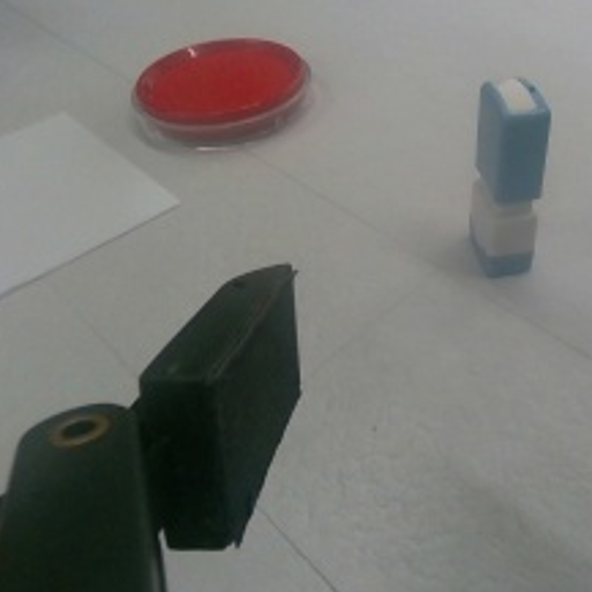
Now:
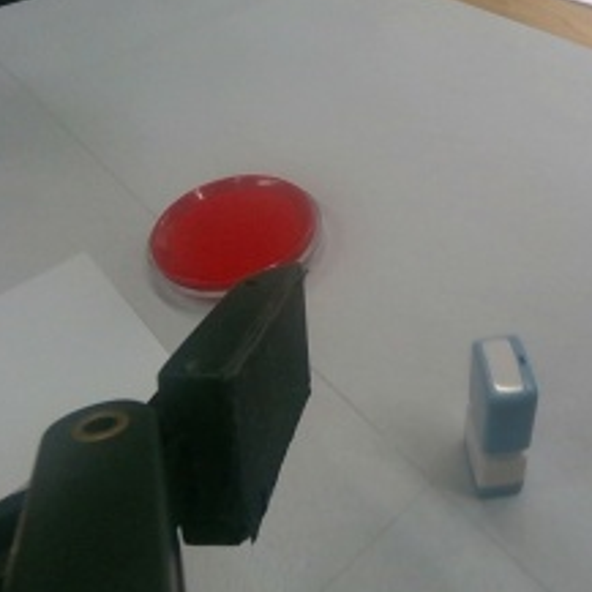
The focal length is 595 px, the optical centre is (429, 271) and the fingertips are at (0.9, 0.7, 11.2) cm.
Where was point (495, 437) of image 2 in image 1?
[505, 185]
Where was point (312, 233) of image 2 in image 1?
[301, 83]
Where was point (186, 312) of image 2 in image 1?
[173, 153]
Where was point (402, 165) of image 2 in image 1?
[388, 37]
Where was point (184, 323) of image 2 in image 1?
[172, 159]
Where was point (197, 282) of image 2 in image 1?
[187, 122]
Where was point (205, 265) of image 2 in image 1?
[195, 108]
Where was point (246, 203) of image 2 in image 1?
[236, 58]
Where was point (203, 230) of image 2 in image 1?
[191, 80]
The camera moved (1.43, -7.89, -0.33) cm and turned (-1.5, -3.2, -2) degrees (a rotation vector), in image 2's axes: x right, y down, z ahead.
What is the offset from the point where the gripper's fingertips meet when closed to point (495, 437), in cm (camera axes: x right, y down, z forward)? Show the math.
Same point in image 1: (505, 185)
Lens distortion: small
With the camera's turn undone = (505, 185) rotated by (1.5, 3.2, 2) degrees = (543, 172)
Parallax in y = 172 - 437 = -265 px
Pixels from centre = 172 - 271 = -99 px
Depth = (focal length × move down - pixels from centre × move ahead) / parallax = (595 × (-7.89) - (-99) × (-0.33)) / (-265) = (-4694.55 - 32.67) / (-265) = -4727.22 / (-265) = 17.8 cm
Right of the camera = (x - centre x) × depth / focal length = (495 - 429) × 17.8 / 595 = 2.0 cm
Down from the camera = (y - centre y) × depth / focal length = (437 - 271) × 17.8 / 595 = 5.0 cm
Offset = (right, down, depth) - fingertips = (2.0, 5.0, 17.8) - (0.9, 0.7, 11.2) = (1.1, 4.3, 6.6) cm
Between the fingers? no
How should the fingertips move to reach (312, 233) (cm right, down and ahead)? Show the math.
Same point in image 1: (301, 83)
Lens distortion: small
With the camera's turn undone = (301, 83) rotated by (1.5, 3.2, 2) degrees = (341, 64)
Parallax in y = 64 - 233 = -169 px
Pixels from centre = 64 - 271 = -207 px
Depth = (focal length × move down - pixels from centre × move ahead) / parallax = (595 × (-7.89) - (-207) × (-0.33)) / (-169) = (-4694.55 - 68.31) / (-169) = -4762.86 / (-169) = 28.2 cm
Right of the camera = (x - centre x) × depth / focal length = (312 - 429) × 28.2 / 595 = -5.5 cm
Down from the camera = (y - centre y) × depth / focal length = (233 - 271) × 28.2 / 595 = -1.8 cm
Offset = (right, down, depth) - fingertips = (-5.5, -1.8, 28.2) - (0.9, 0.7, 11.2) = (-6.4, -2.5, 17.0) cm
Between the fingers? no
